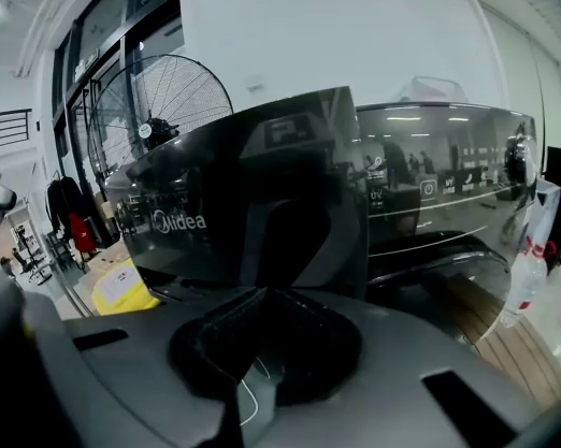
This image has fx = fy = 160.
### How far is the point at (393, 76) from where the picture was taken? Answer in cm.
I'd estimate 58.9 cm.

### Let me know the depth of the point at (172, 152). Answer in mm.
Estimated at 103 mm.

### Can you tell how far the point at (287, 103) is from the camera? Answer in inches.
Its depth is about 3.3 in.

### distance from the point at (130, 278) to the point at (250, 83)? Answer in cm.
Estimated: 108.3 cm.

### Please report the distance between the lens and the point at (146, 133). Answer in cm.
Depth: 49.9 cm.

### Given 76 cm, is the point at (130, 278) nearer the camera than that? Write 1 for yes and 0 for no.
1

